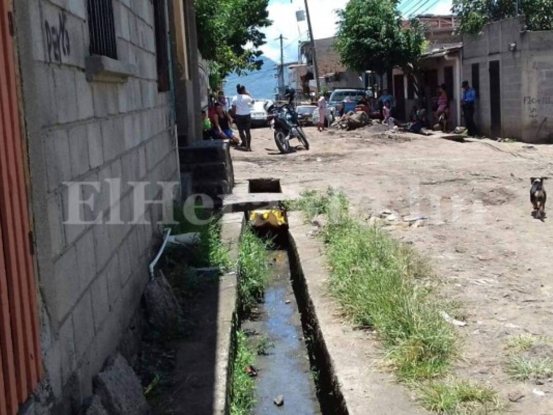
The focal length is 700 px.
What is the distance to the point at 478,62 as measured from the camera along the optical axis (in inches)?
772

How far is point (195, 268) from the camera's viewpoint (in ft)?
19.5

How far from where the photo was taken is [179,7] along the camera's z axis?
935 cm

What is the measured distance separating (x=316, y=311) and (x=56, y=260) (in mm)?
2635

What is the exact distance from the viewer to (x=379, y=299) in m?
4.68

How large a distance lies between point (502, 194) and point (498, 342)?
608 centimetres

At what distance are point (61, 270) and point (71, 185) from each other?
43 cm

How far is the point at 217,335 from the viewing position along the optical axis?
463 cm

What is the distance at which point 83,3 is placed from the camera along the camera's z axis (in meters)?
3.66

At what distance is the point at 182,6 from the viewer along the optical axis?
10210mm

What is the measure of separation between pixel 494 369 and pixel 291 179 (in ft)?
27.5

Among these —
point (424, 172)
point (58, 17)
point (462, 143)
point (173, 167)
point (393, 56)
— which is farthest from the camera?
point (393, 56)

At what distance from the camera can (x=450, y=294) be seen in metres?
5.38

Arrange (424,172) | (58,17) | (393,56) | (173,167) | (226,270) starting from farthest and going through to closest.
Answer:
1. (393,56)
2. (424,172)
3. (173,167)
4. (226,270)
5. (58,17)

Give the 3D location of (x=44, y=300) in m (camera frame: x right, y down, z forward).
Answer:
(-0.88, 0.35, 2.65)

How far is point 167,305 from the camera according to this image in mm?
4879

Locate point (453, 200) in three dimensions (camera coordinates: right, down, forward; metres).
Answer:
(2.49, -0.09, 9.82)

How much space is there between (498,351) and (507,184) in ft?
23.3

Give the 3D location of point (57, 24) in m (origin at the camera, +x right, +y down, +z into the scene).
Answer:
(-0.98, -0.81, 3.11)

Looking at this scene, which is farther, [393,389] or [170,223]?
[170,223]

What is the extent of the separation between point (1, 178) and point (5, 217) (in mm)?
131

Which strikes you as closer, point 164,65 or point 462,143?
point 164,65

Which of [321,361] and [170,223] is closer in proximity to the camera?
[321,361]
